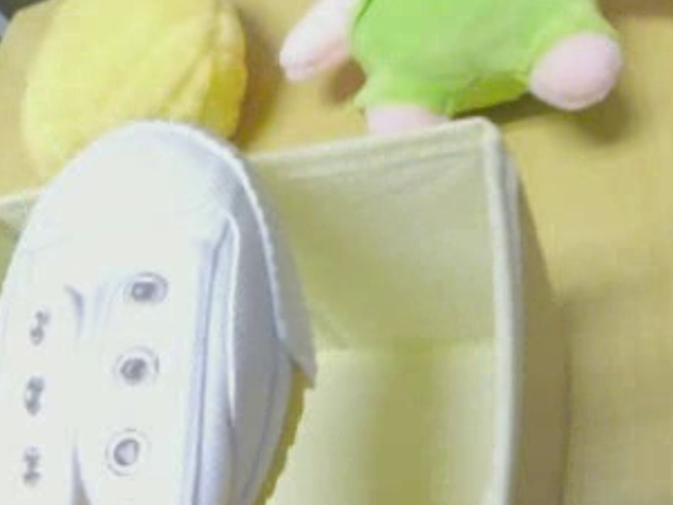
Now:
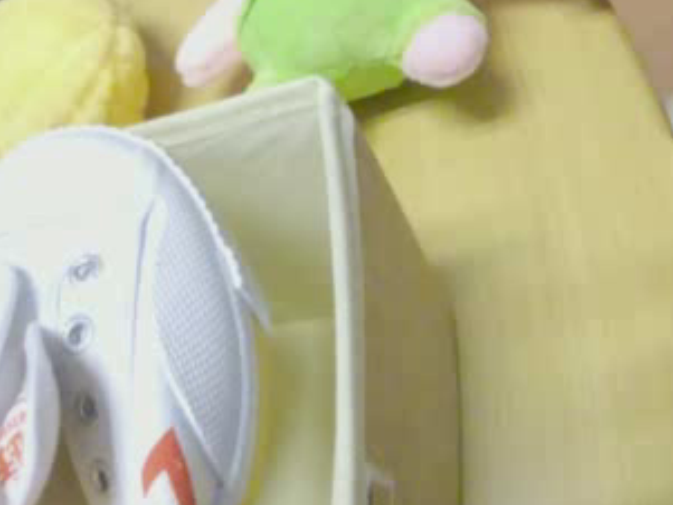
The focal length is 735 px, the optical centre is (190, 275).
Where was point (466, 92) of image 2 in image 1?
[591, 114]
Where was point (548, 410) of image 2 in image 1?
[649, 459]
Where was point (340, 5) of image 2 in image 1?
[467, 11]
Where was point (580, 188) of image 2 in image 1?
out of view
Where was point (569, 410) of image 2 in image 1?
[668, 460]
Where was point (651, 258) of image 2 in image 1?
out of view
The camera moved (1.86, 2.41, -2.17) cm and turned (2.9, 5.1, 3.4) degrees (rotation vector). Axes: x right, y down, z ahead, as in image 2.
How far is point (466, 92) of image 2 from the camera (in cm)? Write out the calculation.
Same point in image 1: (591, 114)
Lens distortion: too large to triangulate
Depth ≈ 39.8 cm
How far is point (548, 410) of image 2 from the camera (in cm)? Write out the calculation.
Same point in image 1: (649, 459)
Lens distortion: too large to triangulate
Depth ≈ 29.9 cm
